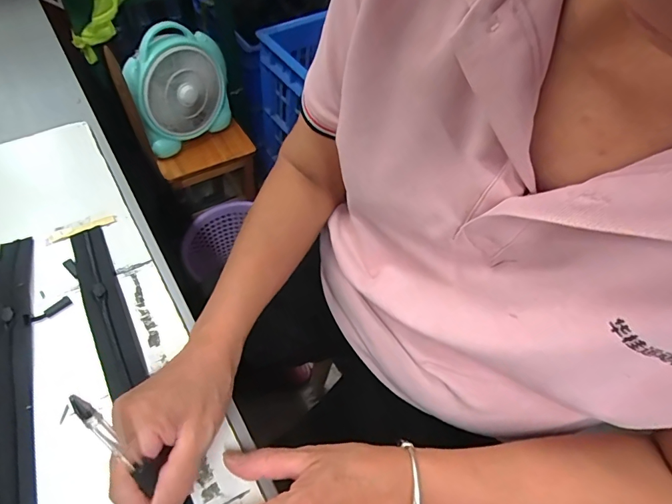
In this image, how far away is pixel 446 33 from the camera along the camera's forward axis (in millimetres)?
218

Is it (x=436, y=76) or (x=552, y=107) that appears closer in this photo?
(x=552, y=107)

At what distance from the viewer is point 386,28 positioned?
232mm

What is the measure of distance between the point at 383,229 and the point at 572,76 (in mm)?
158

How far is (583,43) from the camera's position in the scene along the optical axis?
18.1cm

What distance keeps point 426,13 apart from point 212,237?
0.89 meters

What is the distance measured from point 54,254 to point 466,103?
1.269 feet

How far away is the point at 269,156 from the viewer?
1206 mm

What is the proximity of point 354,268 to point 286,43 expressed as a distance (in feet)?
2.52

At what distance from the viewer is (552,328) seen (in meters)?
0.24

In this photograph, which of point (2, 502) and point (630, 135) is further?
point (2, 502)

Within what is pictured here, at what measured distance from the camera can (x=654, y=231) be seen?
177 millimetres

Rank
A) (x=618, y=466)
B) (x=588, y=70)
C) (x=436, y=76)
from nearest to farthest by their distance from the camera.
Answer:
(x=588, y=70)
(x=436, y=76)
(x=618, y=466)

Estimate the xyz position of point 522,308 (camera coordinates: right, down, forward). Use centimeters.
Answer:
(10.7, 3.3, 25.6)

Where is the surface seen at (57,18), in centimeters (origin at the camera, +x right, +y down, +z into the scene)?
(-51.7, -43.3, 71.0)

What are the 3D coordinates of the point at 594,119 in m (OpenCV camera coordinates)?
(0.110, -0.057, 0.193)

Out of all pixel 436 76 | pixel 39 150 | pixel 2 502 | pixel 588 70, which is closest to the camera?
pixel 588 70

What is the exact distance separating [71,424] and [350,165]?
11.49 inches

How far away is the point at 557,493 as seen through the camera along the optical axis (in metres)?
0.31

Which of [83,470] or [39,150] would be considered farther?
[39,150]

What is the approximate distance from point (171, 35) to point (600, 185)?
0.83m

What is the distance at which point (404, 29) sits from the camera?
0.23 metres

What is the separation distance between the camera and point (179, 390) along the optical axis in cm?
26.7
